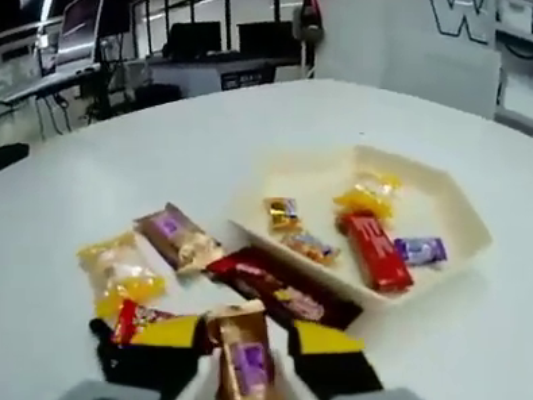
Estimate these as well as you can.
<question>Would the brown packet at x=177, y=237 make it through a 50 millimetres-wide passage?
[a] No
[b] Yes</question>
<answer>[b] Yes</answer>
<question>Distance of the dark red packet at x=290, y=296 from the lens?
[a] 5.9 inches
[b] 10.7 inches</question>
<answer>[a] 5.9 inches</answer>
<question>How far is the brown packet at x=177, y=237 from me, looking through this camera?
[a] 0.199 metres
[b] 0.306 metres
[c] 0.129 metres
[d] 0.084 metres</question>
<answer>[a] 0.199 metres</answer>
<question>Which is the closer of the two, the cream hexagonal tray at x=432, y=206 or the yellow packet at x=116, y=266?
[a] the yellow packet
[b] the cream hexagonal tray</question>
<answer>[a] the yellow packet</answer>
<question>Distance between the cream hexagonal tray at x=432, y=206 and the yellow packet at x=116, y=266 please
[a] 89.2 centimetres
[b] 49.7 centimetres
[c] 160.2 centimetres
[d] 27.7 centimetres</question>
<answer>[d] 27.7 centimetres</answer>
